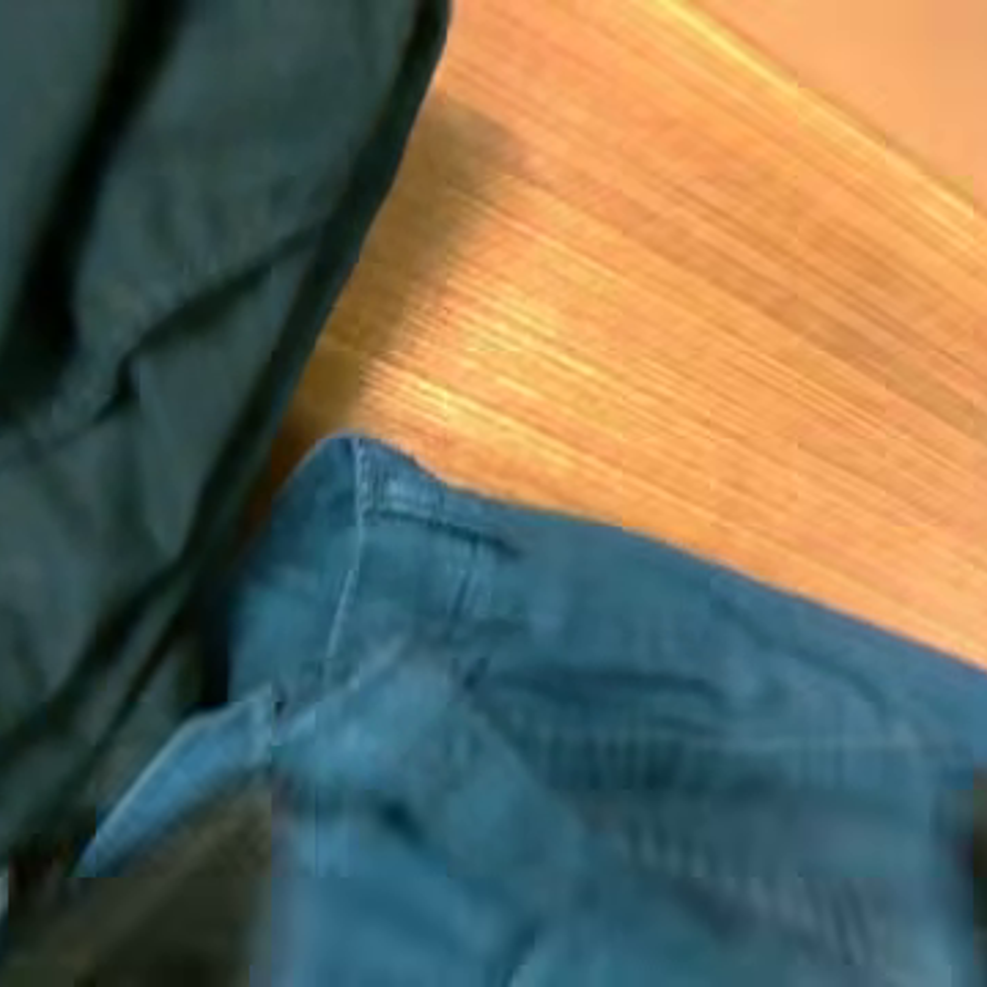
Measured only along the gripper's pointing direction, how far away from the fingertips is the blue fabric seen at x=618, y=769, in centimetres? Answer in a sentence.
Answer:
The forward distance from the fingertips along the gripper's axis to the blue fabric seen at x=618, y=769 is 11.6 centimetres.
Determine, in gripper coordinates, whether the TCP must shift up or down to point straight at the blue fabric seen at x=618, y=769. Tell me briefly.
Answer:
Move down.
